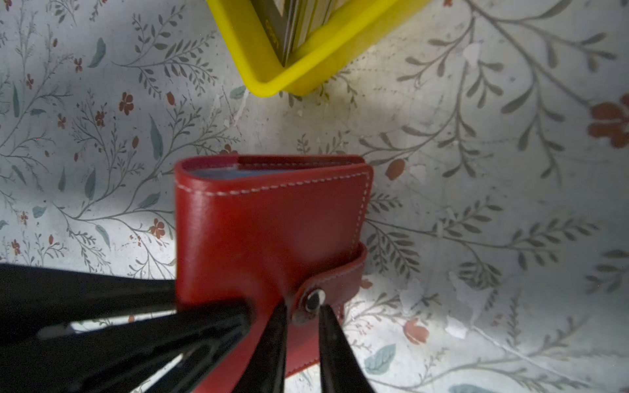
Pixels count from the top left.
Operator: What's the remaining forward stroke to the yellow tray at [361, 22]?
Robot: 0.027 m more.
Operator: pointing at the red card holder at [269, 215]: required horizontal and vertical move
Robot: About 0.011 m to the left and 0.052 m up.
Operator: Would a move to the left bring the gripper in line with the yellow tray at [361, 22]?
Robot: nope
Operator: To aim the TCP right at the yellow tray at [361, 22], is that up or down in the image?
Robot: The gripper should go up.
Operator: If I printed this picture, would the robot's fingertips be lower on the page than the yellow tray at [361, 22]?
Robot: Yep.
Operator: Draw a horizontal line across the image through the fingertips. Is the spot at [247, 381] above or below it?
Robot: In the image, the spot at [247, 381] is below the fingertips.
